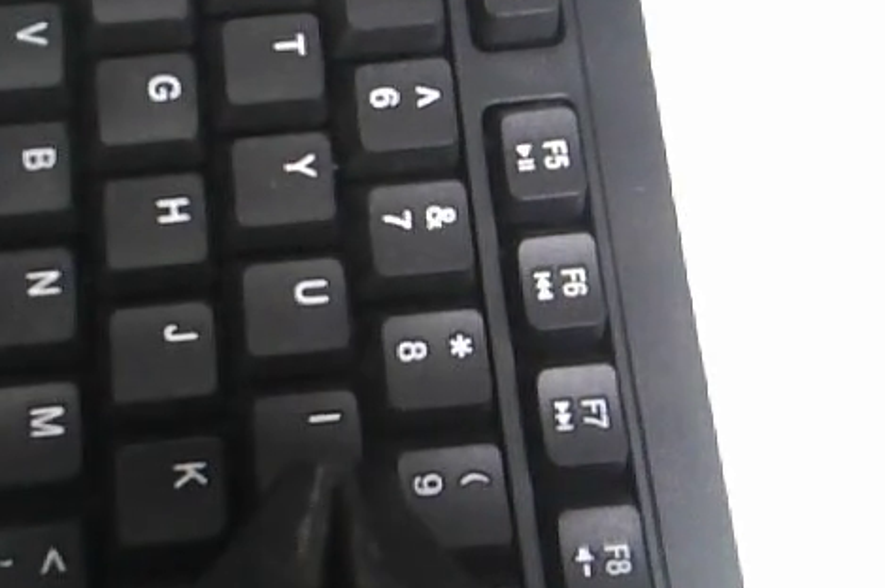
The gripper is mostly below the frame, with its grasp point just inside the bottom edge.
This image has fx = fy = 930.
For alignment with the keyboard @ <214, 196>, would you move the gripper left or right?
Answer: Left
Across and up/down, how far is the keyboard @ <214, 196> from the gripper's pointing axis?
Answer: 1.7 centimetres to the left, 4.3 centimetres up
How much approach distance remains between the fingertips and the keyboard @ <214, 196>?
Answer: 3.4 centimetres
